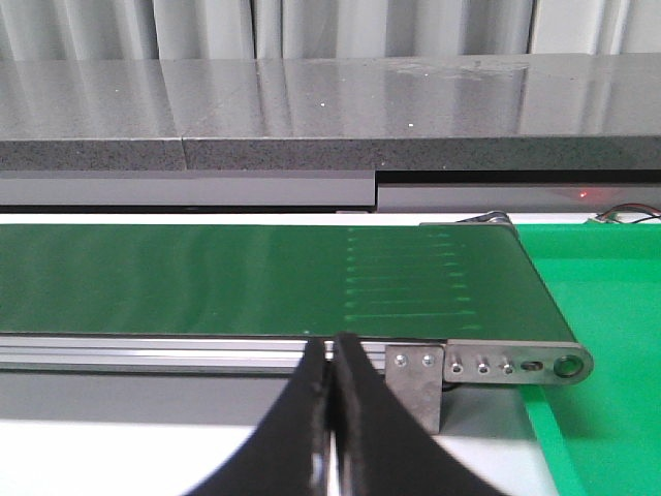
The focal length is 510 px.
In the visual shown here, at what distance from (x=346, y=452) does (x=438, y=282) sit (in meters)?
0.273

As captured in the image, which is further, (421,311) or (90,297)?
(90,297)

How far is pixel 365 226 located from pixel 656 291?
26.2cm

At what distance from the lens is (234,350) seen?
0.304 metres

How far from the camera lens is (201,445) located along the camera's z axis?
1.048 feet

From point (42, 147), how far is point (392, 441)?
631mm

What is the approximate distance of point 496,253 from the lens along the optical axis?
1.246 feet

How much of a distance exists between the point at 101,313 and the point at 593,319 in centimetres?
37.0

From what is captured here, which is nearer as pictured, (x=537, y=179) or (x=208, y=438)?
(x=208, y=438)

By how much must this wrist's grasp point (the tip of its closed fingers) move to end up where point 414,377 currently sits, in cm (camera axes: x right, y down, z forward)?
(4.9, 5.2, 18.4)

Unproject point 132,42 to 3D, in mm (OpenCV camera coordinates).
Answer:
(-434, -431, 1146)

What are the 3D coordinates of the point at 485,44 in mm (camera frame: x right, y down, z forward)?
(346, -416, 1117)

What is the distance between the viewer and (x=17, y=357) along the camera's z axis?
315mm

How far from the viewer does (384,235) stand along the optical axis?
1.345 ft

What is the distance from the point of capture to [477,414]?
33.5 centimetres

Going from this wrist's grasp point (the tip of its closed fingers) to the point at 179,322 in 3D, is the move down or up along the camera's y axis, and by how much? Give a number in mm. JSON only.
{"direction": "down", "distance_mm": 22}

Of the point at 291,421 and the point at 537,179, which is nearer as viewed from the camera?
the point at 291,421

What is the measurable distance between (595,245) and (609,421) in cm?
21.8

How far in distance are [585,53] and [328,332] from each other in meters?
1.042

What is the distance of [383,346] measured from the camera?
0.297 m

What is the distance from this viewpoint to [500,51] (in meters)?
1.113

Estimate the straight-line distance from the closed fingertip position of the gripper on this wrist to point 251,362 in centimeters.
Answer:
20.1

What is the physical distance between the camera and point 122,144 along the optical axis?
0.582 metres

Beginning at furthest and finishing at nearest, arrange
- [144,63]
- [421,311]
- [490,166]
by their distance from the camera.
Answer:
[144,63] > [490,166] > [421,311]

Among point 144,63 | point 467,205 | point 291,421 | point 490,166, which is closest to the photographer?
point 291,421

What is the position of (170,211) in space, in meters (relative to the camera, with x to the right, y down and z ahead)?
(-0.195, -0.031, 0.635)

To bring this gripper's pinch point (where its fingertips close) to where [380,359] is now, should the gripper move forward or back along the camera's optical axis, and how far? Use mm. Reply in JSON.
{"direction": "forward", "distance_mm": 183}
